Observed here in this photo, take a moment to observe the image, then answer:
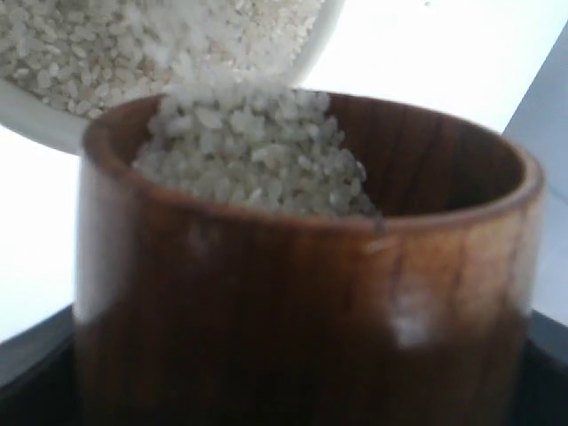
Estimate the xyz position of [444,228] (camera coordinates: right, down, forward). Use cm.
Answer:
(2.0, 0.4, 5.5)

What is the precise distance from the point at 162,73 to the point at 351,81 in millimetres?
136

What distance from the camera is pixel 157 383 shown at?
0.061 meters

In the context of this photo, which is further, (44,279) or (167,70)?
(44,279)

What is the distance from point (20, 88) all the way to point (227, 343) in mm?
110

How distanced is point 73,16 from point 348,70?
0.156 metres

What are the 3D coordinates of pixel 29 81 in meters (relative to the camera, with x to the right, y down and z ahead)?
(-0.073, -0.033, 0.127)

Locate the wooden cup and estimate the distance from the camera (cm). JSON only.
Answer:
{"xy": [294, 310], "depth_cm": 5.4}

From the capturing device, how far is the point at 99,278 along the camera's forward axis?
6.4 cm

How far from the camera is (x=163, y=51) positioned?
0.140m

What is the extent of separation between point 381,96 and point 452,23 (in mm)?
59

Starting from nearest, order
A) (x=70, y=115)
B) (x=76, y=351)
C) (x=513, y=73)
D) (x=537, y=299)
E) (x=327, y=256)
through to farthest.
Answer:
(x=327, y=256), (x=76, y=351), (x=70, y=115), (x=513, y=73), (x=537, y=299)

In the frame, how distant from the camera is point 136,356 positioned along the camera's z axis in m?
0.062

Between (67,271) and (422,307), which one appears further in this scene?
(67,271)

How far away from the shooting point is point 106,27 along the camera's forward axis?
0.424 feet

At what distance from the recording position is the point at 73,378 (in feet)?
0.253

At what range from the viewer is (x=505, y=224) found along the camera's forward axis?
0.198 ft

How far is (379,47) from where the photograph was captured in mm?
248
